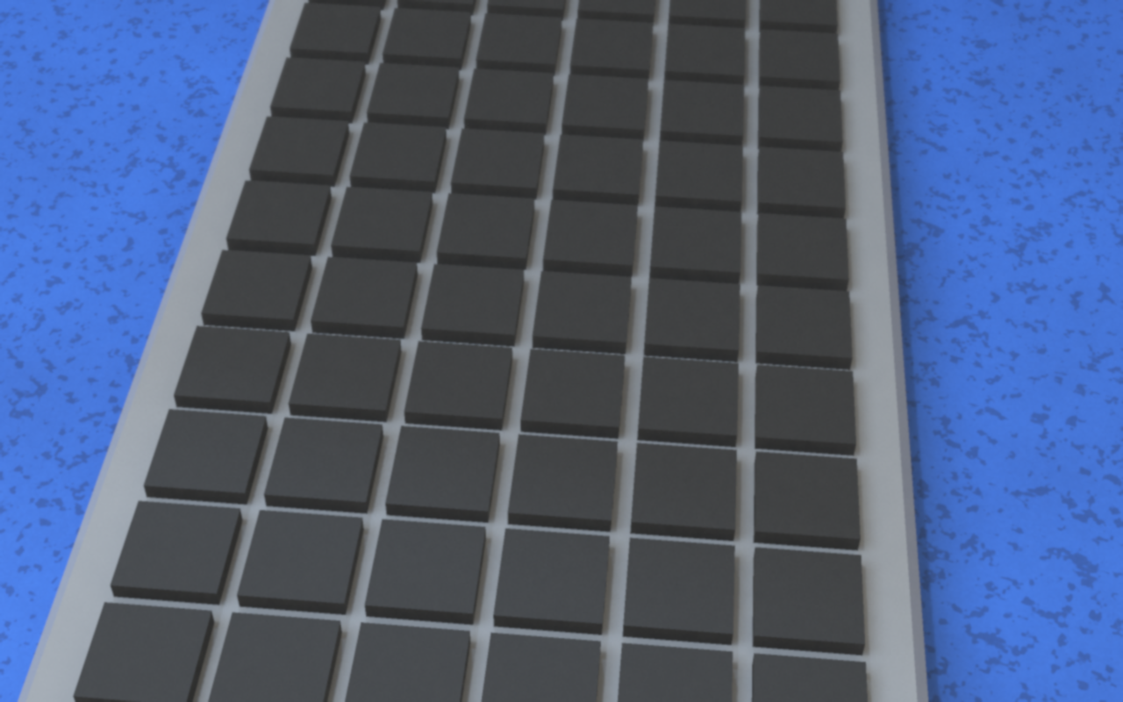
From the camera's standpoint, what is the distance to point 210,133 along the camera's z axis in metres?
0.346

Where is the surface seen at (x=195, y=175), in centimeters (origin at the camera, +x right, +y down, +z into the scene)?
(-7.4, -3.5, 33.7)

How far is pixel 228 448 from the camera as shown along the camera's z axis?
266mm

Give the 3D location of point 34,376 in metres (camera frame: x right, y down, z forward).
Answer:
(-0.094, 0.004, 0.299)

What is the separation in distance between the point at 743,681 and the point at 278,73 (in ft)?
0.541

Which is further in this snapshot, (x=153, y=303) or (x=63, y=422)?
(x=153, y=303)

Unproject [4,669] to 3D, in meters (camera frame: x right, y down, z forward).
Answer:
(-0.085, 0.049, 0.257)

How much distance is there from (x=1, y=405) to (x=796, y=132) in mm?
155

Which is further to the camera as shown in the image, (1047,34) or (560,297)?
(1047,34)

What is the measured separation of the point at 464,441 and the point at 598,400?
2.3 cm

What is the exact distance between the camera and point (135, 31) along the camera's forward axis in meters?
0.371

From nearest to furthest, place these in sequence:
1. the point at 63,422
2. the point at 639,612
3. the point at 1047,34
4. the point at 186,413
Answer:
the point at 639,612 < the point at 186,413 < the point at 63,422 < the point at 1047,34

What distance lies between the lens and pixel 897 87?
359 mm

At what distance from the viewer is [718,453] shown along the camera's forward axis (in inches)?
10.46

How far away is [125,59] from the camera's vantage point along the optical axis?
1.193 feet

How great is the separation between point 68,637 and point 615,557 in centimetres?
8.2

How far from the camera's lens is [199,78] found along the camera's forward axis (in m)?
0.359

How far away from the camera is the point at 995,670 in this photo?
0.258 meters

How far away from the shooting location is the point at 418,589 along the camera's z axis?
247 mm

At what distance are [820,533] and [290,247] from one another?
0.109 m

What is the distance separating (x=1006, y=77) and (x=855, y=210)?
0.074 metres

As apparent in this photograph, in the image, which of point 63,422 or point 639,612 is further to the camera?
point 63,422

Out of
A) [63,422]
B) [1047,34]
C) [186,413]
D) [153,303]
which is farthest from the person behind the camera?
[1047,34]
